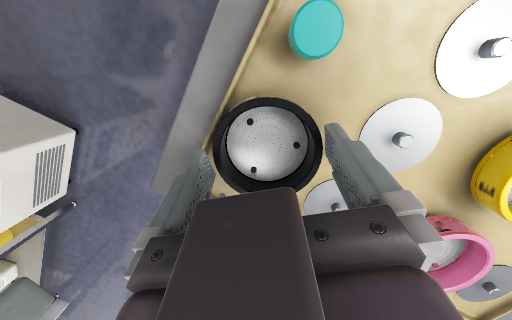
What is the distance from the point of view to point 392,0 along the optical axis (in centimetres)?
13.8

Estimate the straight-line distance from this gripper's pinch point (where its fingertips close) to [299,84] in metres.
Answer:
0.065

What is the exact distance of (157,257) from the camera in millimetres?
72

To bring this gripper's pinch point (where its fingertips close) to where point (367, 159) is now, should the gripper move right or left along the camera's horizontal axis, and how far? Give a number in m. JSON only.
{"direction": "right", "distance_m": 0.052}

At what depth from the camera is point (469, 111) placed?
0.166m

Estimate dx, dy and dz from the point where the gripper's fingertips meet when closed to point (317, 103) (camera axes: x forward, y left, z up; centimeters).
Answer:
(1.1, -4.6, 4.3)

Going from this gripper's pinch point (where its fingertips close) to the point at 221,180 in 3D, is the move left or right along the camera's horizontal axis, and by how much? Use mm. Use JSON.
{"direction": "left", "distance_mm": 44}

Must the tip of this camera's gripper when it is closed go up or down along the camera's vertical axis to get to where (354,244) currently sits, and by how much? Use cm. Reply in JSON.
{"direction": "down", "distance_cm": 3.3}

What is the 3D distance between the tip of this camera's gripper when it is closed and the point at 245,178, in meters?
0.043

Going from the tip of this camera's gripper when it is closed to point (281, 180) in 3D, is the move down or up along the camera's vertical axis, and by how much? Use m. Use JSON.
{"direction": "down", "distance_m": 0.027}

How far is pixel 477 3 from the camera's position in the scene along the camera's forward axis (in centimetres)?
13.5

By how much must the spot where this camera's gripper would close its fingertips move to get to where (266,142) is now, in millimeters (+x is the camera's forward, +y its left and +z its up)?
(18, -2, 9)

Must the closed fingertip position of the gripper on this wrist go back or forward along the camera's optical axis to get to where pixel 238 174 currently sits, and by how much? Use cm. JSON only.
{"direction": "forward", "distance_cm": 2.7}

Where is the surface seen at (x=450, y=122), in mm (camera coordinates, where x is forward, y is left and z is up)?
(170, -172, 33)

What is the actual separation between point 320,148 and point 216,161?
0.086 m

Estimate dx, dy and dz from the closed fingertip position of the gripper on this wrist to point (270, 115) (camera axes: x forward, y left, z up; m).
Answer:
(0.008, -0.005, 0.032)

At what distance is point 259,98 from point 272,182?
86mm

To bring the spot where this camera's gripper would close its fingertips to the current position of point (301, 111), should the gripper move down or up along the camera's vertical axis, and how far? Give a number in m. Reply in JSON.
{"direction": "up", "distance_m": 0.029}

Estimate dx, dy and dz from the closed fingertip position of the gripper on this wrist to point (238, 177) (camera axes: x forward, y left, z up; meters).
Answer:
(0.023, 0.024, -0.023)

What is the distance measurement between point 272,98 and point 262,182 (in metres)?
0.085
